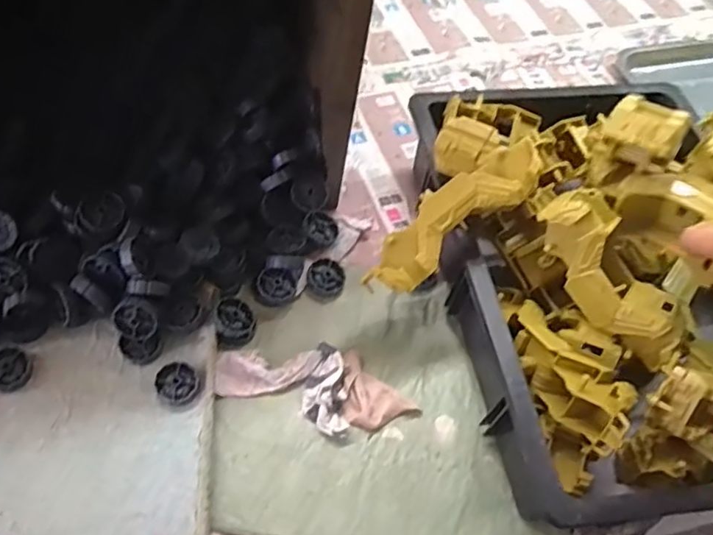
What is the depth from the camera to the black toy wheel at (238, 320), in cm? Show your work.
Edges: (234, 297), (234, 349)
True size across the line of sight: about 4.9 cm
Size in pixels = 349 - 297 = 52 px
Focal length: about 560 px
Depth = focal length * true size / size in pixels = 560 * 4.9 / 52 = 52.8 cm
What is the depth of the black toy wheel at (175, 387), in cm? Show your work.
Edges: (154, 384), (202, 384)
True size across the line of sight: about 4.3 cm
Size in pixels = 202 - 154 = 48 px
Depth = focal length * true size / size in pixels = 560 * 4.3 / 48 = 50.2 cm
